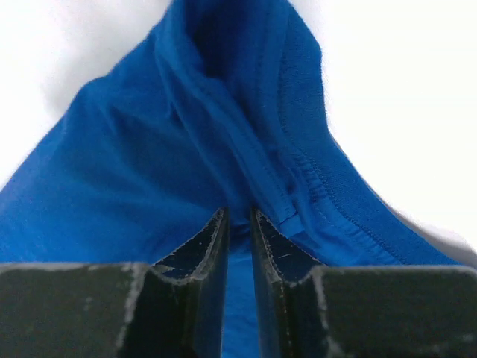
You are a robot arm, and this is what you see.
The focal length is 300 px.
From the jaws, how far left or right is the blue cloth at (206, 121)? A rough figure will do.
14 mm left

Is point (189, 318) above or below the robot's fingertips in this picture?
below

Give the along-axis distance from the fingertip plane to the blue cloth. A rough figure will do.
19 mm

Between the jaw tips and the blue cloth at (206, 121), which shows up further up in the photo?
the blue cloth at (206, 121)

